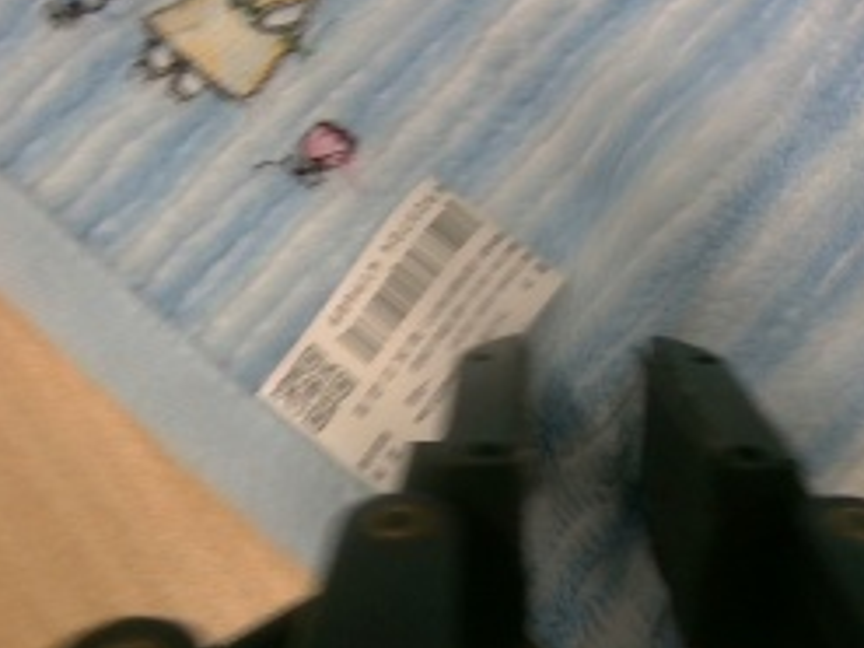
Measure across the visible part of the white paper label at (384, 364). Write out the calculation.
Actual span ≈ 4.1 cm
Edge pixels: (321, 444), (496, 225)
Span in the image = √((496 − 321)² + (444 − 225)²) = 280 px
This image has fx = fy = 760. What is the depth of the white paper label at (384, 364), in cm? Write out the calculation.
Depth = focal length × actual span / span in the image = 760 × 4.1 / 280 = 11.1 cm
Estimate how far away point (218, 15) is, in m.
0.13
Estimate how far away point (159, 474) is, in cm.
11.1
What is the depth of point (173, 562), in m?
0.11
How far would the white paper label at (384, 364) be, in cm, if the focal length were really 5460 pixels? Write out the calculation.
Depth = focal length × actual span / span in the image = 5460 × 4.1 / 280 = 79.9 cm
